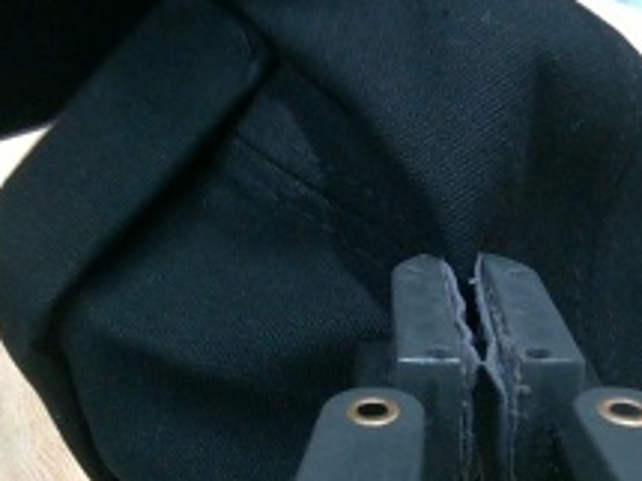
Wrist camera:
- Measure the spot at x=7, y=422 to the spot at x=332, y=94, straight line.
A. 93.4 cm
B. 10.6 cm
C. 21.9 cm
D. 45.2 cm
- C
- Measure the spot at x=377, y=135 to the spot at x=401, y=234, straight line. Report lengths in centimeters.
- 1.8 cm
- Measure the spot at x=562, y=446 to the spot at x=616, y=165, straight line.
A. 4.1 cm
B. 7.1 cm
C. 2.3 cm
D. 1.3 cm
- B
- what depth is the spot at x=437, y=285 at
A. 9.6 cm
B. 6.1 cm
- A
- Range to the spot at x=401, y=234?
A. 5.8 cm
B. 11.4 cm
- B
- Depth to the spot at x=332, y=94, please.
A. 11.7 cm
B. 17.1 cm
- A
